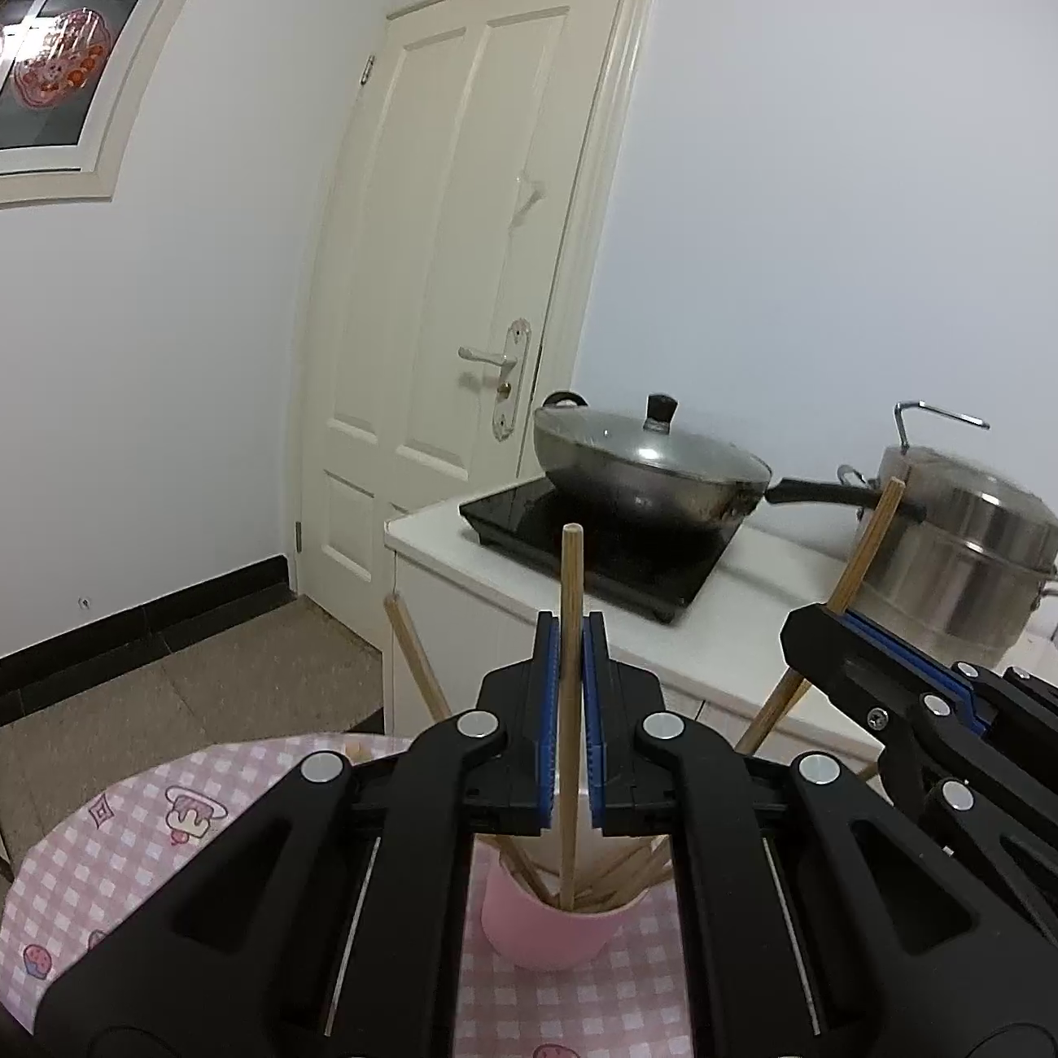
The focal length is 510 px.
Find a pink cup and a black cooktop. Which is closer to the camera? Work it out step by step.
Pink cup: pixel (532, 934), depth ≈ 17.5 cm
Black cooktop: pixel (649, 570), depth ≈ 51.2 cm
Comparison: 17.5 < 51.2
Answer: pink cup
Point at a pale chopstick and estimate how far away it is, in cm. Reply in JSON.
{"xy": [396, 608], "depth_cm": 16.3}
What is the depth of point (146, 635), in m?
1.087
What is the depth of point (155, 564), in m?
1.110
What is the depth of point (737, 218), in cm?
72.1
